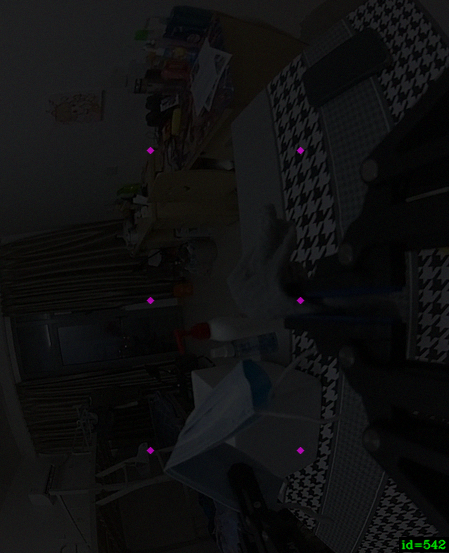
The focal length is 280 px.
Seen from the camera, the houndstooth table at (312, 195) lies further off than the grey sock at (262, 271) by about 0.26m.
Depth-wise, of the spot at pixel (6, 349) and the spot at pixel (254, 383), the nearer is the spot at pixel (254, 383).
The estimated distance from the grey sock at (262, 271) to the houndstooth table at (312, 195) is 0.31m.
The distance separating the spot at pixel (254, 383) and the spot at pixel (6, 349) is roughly 4.28m.
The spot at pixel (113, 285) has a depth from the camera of 3.55m.
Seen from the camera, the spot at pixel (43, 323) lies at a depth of 3.29m.
